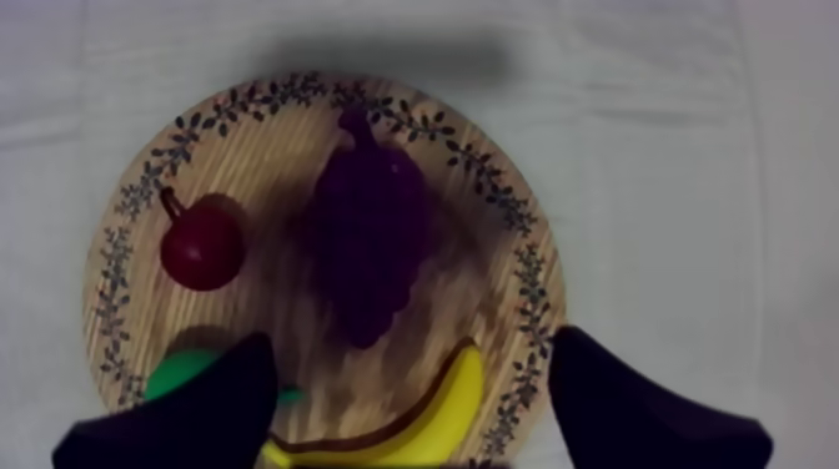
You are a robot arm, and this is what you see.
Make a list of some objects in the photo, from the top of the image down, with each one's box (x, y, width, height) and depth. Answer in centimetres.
round wooden plate: [84, 72, 480, 392], 30.2 cm
purple toy grape bunch: [305, 109, 124, 239], 24.2 cm
red toy cherry: [160, 187, 85, 104], 22.8 cm
yellow toy banana: [262, 343, 221, 125], 27.1 cm
green toy fruit: [144, 349, 159, 55], 22.0 cm

